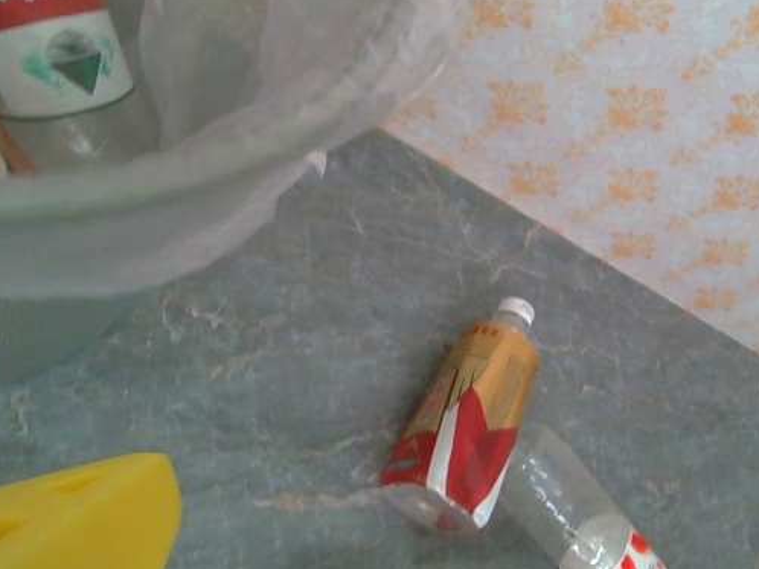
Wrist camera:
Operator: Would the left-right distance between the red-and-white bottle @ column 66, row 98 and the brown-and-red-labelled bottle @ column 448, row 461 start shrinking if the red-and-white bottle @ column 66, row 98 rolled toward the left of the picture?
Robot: No
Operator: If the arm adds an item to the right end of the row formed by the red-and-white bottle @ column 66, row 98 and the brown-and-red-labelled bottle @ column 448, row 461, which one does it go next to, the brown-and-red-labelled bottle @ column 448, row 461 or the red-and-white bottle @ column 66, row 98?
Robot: The brown-and-red-labelled bottle
